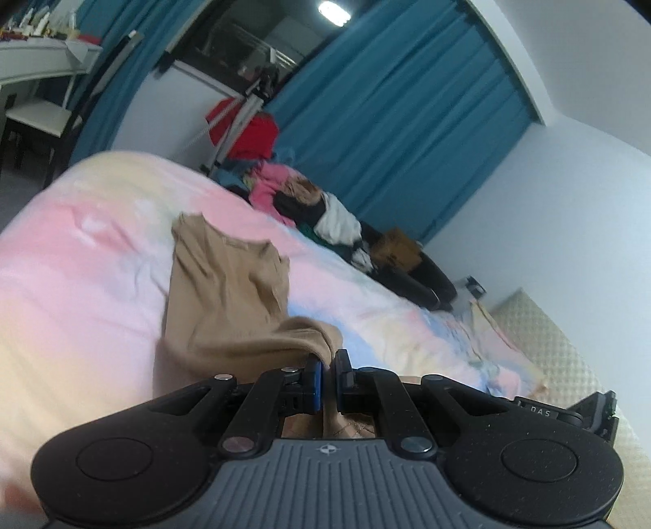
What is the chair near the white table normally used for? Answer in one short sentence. It is used for sitting on.
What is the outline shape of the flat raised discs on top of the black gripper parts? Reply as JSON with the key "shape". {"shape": "circle"}
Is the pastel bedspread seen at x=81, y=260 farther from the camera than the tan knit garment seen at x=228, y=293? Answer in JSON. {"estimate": false}
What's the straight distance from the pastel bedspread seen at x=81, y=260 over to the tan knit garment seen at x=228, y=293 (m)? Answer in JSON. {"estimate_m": 0.261}
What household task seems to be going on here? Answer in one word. Folding
